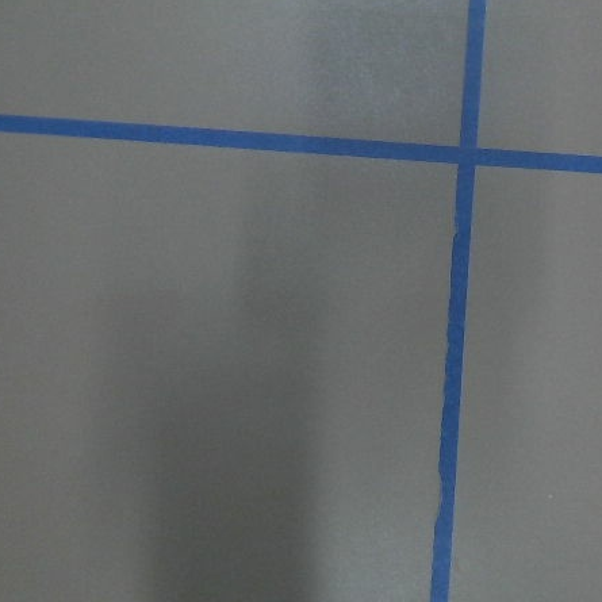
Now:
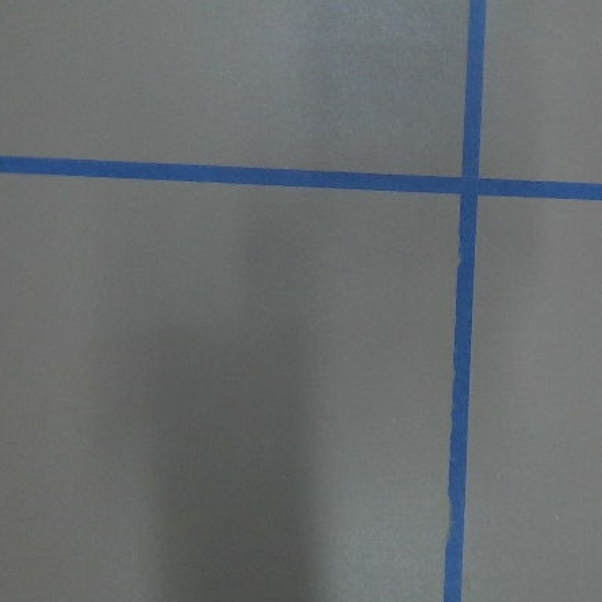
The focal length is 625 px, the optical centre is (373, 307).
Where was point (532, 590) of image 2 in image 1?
[523, 572]
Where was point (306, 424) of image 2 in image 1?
[294, 394]
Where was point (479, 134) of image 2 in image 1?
[478, 103]
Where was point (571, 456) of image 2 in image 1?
[566, 434]
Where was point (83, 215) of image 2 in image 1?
[70, 176]
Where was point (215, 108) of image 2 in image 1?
[209, 70]
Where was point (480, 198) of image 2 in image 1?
[478, 168]
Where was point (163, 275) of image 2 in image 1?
[150, 238]
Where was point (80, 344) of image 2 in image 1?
[63, 307]
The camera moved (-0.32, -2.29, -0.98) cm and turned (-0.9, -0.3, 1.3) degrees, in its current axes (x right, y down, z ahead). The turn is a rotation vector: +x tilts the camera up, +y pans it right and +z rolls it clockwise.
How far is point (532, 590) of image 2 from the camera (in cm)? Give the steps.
Match in image 1: (523, 572)
Lens distortion: small
With the camera's turn undone = (523, 572) rotated by (0.9, 0.3, -1.3) degrees = (531, 557)
Disparity in y = 557 - 590 = -33 px
Pixels from centre = 557 - 307 = 250 px
Depth = (focal length · move down - pixels from centre · move ahead) / disparity = (625 · (-2.29) - 250 · (-0.98)) / (-33) = (-1431.25 - (-245)) / (-33) = -1186.25 / (-33) = 35.9 cm
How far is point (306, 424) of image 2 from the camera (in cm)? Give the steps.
Match in image 1: (294, 394)
Lens distortion: small
With the camera's turn undone = (294, 394) rotated by (0.9, 0.3, -1.3) degrees = (299, 386)
Disparity in y = 386 - 424 = -38 px
Pixels from centre = 386 - 307 = 79 px
Depth = (focal length · move down - pixels from centre · move ahead) / disparity = (625 · (-2.29) - 79 · (-0.98)) / (-38) = (-1431.25 - (-77.42)) / (-38) = -1353.83 / (-38) = 35.6 cm
